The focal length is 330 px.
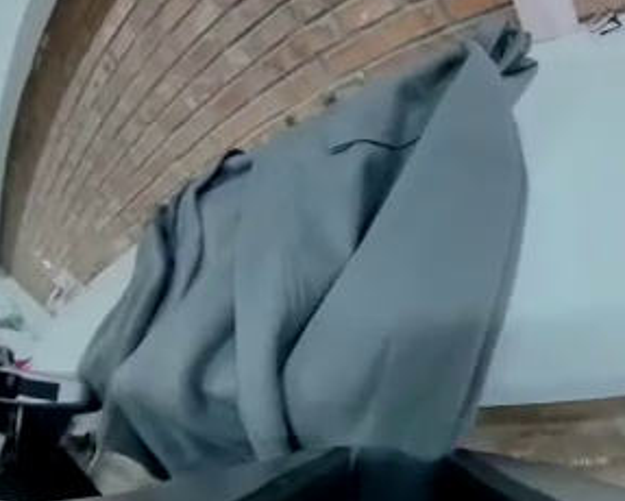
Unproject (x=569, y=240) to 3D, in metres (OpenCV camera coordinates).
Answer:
(0.095, -0.006, 0.100)

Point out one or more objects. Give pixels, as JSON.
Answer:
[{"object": "garment", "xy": [316, 262]}]

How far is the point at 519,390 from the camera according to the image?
8.0 centimetres

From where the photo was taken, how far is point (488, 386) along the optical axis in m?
0.08

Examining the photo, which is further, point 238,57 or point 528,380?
point 238,57

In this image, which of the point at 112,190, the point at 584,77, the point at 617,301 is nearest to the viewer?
the point at 617,301

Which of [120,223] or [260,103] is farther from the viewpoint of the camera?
[120,223]

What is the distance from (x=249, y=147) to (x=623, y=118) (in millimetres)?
782

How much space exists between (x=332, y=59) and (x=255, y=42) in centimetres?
16.8

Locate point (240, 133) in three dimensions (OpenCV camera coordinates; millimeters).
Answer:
(-178, -280, 805)

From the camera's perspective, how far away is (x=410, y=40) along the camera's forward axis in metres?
0.53

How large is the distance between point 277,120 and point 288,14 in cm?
22.6

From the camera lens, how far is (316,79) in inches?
25.45

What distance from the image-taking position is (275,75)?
0.68 meters

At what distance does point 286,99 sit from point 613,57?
606 mm

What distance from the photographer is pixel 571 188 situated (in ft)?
0.39

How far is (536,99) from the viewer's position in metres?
0.22

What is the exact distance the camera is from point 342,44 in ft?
1.91
